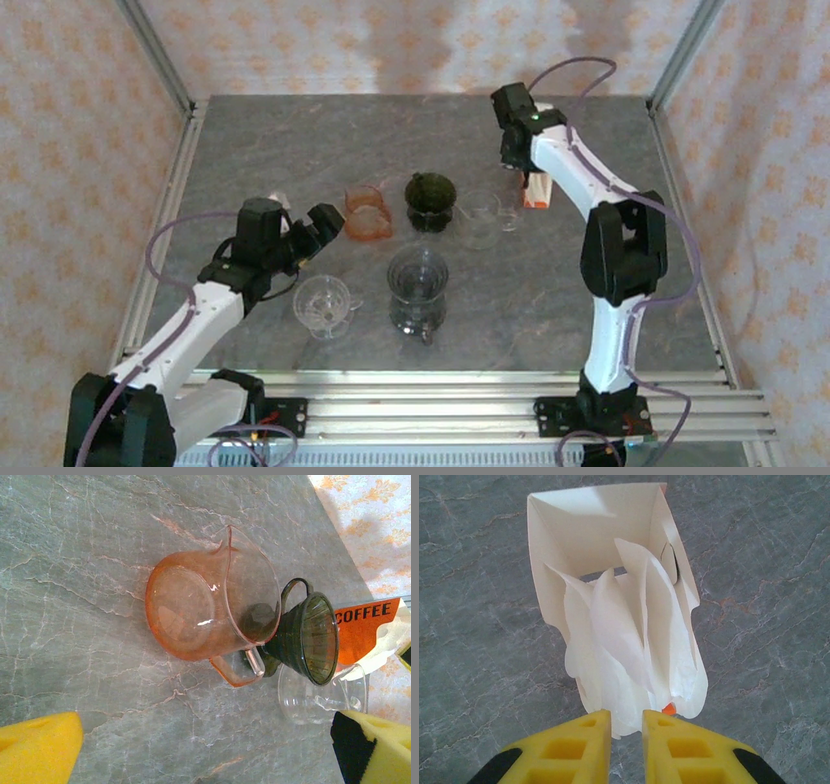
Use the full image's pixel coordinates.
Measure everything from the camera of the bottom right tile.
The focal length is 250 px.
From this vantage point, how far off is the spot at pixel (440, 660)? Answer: The spot at pixel (440, 660) sits about 19.6 centimetres away.
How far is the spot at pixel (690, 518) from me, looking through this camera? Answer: That's 24.7 centimetres.
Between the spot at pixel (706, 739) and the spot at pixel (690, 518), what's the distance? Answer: Straight line: 23.0 centimetres.
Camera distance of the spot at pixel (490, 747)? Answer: 19.3 centimetres from the camera.
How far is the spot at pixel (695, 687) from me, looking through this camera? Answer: The camera is 13.1 centimetres from the spot at pixel (695, 687).
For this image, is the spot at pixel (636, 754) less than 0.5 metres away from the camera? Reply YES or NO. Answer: YES
